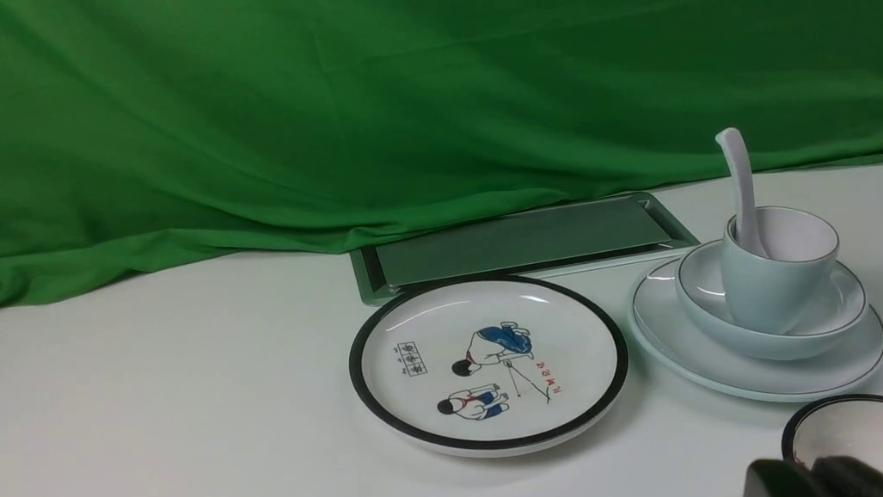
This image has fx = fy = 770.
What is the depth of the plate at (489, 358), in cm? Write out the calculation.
Physical size ~ 18.6 cm
Opposite edges: (352, 378), (628, 357)
Size in pixels = sqrt((628 - 352)**2 + (378 - 357)**2) = 277 px
Distance = focal length * physical size / size in pixels = 770 * 18.6 / 277 = 51.7 cm
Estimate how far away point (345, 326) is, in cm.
59.8
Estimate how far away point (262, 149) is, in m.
0.648
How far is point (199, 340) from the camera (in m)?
0.585
